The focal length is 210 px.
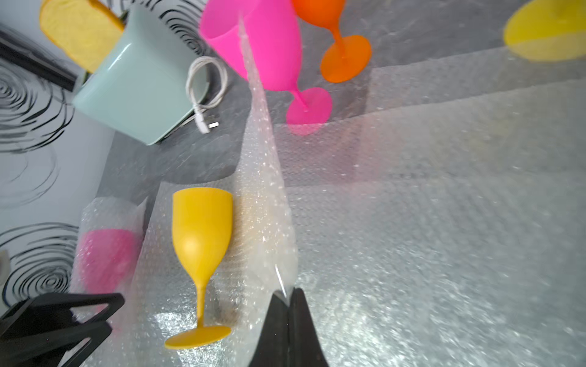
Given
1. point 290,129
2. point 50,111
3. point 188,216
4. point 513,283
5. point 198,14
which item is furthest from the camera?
point 50,111

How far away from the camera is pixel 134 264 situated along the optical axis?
403mm

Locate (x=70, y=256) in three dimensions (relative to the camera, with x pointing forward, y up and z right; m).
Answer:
(0.612, -0.205, -0.650)

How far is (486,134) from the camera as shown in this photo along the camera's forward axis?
19.5cm

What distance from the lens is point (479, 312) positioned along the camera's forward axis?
6.47 inches

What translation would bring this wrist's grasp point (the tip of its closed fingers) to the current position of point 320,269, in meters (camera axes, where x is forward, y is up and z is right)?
(0.139, -0.041, 0.037)

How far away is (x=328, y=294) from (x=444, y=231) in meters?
0.127

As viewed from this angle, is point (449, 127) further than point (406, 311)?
Yes

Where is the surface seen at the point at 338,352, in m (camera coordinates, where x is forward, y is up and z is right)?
(0.203, -0.156, 0.050)

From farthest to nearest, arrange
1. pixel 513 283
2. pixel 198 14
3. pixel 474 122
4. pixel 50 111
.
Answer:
pixel 50 111, pixel 198 14, pixel 474 122, pixel 513 283

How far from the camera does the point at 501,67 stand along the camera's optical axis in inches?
8.04

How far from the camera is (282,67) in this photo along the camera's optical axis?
0.674 feet

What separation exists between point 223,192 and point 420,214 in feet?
0.778

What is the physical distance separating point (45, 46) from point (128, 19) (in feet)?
1.561

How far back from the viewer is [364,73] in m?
0.280

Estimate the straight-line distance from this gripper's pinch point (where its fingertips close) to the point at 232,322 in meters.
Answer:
0.224

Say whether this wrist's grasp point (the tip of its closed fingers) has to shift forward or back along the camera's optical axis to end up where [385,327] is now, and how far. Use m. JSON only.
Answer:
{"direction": "forward", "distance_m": 0.094}

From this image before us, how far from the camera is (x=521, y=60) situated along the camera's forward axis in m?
0.198

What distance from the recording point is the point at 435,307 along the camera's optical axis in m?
0.177

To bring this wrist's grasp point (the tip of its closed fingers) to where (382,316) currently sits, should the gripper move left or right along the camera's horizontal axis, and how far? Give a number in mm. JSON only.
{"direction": "right", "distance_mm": 89}

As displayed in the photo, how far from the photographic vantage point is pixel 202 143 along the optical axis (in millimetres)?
425

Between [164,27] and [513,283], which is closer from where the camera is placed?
[513,283]

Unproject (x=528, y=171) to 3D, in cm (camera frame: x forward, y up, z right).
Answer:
(17.3, 0.9, 20.4)

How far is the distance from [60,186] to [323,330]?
0.833 m

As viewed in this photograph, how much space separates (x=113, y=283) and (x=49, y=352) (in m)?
0.193

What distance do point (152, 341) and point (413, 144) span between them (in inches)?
18.69

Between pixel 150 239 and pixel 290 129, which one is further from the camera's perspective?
pixel 150 239
